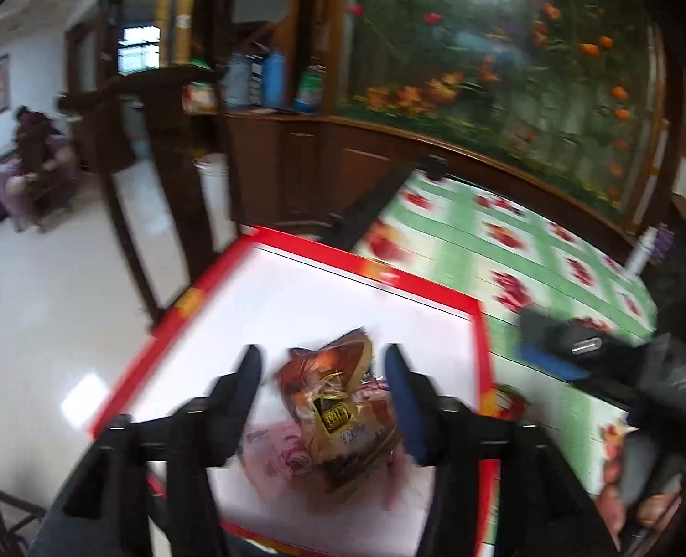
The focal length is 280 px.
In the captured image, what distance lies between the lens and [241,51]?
128.6 cm

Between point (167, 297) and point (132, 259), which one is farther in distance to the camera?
point (167, 297)

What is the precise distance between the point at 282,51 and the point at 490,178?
1.261 m

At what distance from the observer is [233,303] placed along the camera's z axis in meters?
0.240

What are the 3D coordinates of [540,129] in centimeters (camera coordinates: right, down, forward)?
(99.4, -72.4, 98.5)

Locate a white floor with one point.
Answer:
[28,297]

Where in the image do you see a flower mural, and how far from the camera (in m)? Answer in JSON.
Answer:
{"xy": [496, 70], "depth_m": 0.892}

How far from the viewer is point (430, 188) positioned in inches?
23.35

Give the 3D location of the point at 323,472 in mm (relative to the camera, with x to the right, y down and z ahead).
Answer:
(-10, 117, 140)

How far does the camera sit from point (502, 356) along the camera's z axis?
0.858 feet

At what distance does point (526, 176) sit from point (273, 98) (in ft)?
4.571

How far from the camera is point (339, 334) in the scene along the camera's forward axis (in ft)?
0.793

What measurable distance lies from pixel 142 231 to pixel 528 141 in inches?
94.14

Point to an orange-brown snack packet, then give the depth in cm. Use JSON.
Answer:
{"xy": [341, 403], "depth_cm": 15.3}

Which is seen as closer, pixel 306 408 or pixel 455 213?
pixel 306 408

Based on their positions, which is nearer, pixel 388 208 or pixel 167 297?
pixel 388 208

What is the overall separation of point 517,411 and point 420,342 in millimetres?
126

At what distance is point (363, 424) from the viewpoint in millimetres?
150

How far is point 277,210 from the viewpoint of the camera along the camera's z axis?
1550mm

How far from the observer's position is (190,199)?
0.523 meters

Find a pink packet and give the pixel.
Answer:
(282, 453)

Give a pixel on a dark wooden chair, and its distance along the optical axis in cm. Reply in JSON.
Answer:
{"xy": [163, 129], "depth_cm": 40.8}
